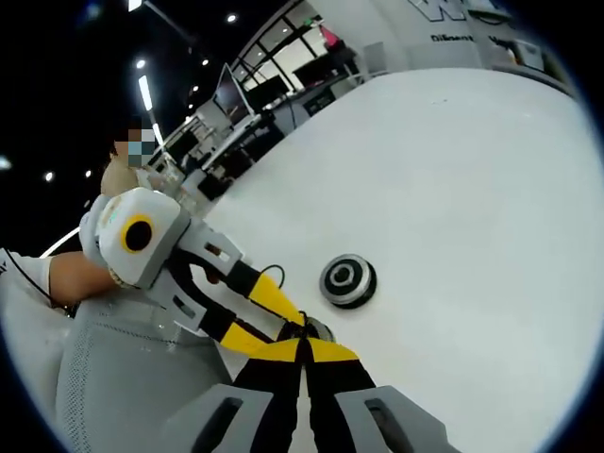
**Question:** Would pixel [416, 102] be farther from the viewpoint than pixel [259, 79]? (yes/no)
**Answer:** no

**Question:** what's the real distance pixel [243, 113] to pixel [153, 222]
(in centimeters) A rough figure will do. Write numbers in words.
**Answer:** sixty-seven centimetres

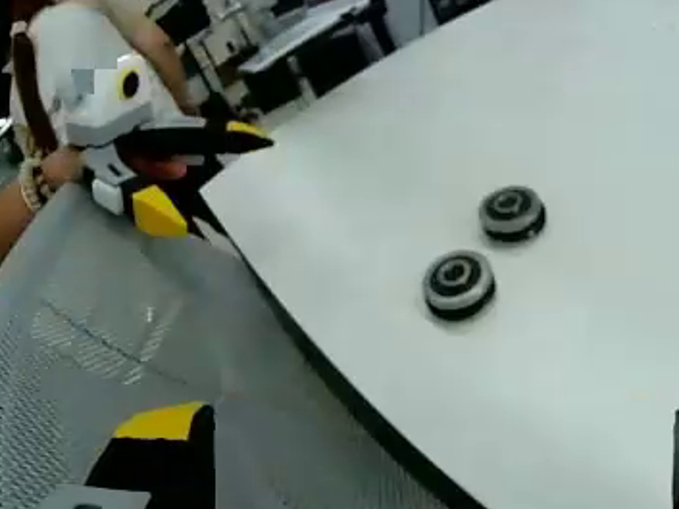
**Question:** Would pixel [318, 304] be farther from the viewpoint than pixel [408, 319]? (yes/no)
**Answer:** yes

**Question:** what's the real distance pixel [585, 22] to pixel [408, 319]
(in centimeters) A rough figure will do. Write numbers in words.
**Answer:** fifty-five centimetres

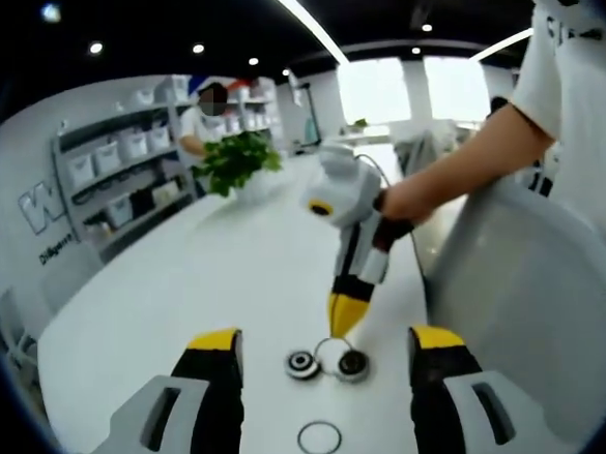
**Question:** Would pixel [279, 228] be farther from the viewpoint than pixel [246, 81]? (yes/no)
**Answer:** no

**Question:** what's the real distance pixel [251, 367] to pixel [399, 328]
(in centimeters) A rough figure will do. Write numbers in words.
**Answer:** twenty centimetres

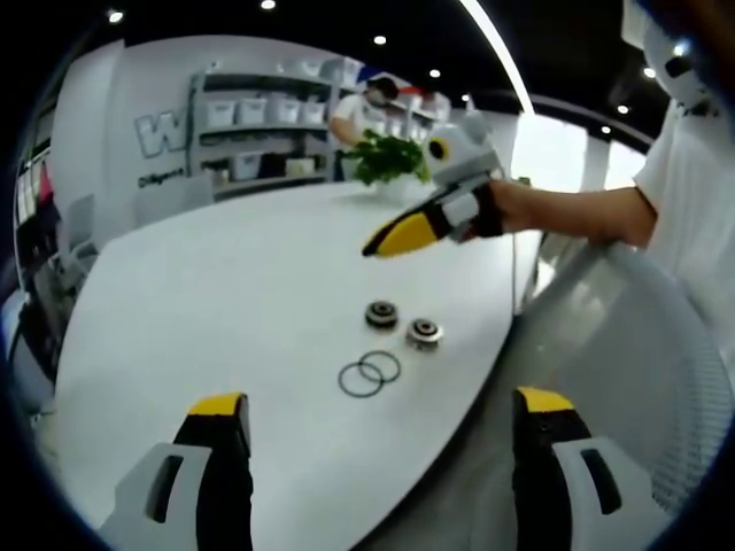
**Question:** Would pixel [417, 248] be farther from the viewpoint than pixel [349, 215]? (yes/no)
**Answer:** no

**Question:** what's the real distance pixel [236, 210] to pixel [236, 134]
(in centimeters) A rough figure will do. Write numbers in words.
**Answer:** one hundred eighty-eight centimetres

